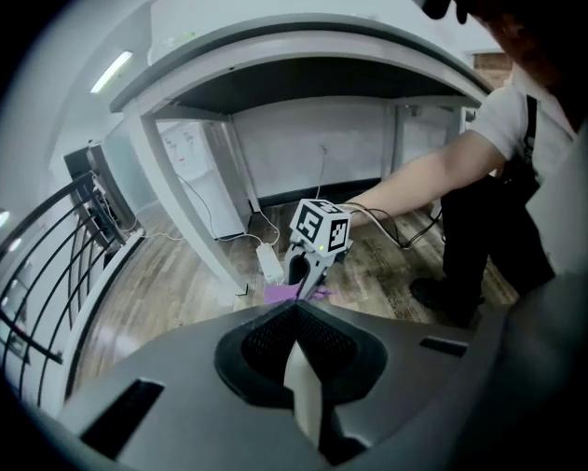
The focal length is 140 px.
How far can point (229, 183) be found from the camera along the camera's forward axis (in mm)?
760

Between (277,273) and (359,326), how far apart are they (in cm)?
56.5

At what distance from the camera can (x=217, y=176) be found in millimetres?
653

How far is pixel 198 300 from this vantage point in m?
0.58

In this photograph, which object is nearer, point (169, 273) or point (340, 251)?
point (340, 251)

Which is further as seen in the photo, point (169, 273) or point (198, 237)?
point (169, 273)

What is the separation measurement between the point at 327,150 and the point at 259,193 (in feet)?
1.98

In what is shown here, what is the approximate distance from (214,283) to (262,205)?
702 millimetres

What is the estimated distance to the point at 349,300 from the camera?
1.593ft

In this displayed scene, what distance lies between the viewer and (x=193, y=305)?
560 millimetres

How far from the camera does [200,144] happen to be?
0.54 m

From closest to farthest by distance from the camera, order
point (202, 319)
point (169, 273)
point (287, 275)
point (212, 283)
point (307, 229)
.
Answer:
point (307, 229), point (287, 275), point (202, 319), point (212, 283), point (169, 273)

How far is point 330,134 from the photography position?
826 millimetres

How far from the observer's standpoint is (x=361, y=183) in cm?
106.2

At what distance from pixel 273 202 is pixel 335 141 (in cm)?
66.0

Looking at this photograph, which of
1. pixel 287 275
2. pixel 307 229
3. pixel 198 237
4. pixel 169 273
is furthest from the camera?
pixel 169 273

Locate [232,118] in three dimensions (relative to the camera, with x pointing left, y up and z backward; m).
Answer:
(0.393, 0.739, -0.699)

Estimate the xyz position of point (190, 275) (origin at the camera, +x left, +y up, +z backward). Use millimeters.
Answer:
(605, -238, -708)

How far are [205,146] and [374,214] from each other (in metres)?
0.77

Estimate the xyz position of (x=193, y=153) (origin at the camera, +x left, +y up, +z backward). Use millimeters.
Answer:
(516, 417, -569)

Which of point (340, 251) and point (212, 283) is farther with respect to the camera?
point (212, 283)

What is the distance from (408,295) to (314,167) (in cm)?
95.6

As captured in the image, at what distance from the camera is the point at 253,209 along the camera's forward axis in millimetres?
1099
